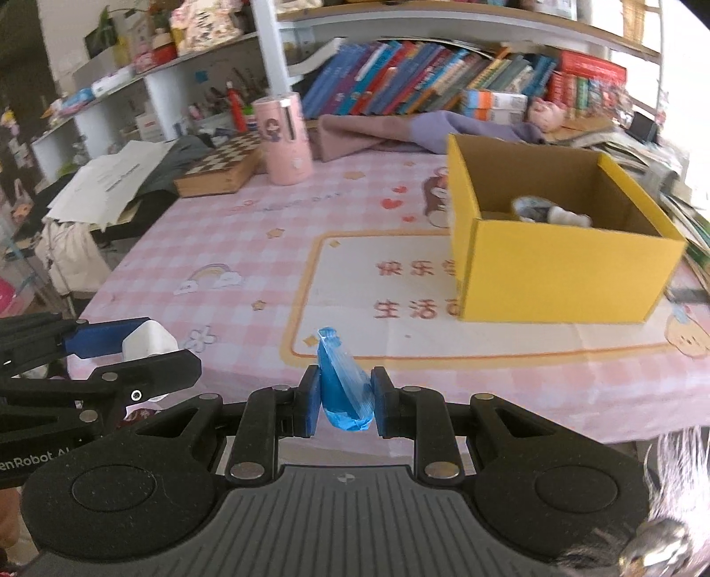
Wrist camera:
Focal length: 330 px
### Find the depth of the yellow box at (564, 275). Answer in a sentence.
The yellow box at (564, 275) sits about 24.5 centimeters away.

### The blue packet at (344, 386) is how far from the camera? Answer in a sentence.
I'd say 13.1 centimeters.

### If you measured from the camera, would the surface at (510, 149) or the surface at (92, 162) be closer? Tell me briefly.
the surface at (510, 149)

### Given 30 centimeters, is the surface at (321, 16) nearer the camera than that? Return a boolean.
false

